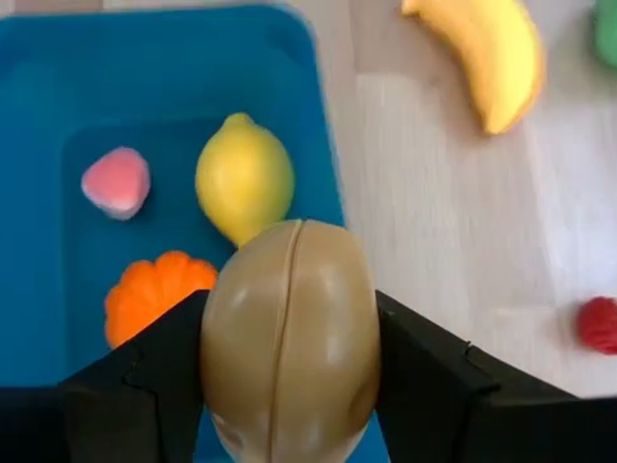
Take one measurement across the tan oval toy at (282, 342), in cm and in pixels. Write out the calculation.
Real size ~ 3.4 cm
Edges: (201, 342), (379, 342)
Size in the image = 379 - 201 = 178 px
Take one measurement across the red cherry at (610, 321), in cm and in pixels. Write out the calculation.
Real size ~ 2.6 cm
Edges: (610, 299), (610, 354)
Size in the image = 354 - 299 = 55 px
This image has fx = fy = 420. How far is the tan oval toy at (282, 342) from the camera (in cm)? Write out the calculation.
Distance from the camera = focal length * real size / size in the image = 420 * 3.4 / 178 = 8.0 cm
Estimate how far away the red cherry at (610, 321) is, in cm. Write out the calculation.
Distance from the camera = focal length * real size / size in the image = 420 * 2.6 / 55 = 19.9 cm
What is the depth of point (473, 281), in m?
0.21
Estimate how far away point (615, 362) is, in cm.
20.7
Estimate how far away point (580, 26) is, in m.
0.26
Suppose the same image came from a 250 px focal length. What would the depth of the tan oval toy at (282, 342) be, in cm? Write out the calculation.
Distance from the camera = focal length * real size / size in the image = 250 * 3.4 / 178 = 4.8 cm
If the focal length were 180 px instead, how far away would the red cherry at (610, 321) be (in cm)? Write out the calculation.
Distance from the camera = focal length * real size / size in the image = 180 * 2.6 / 55 = 8.5 cm
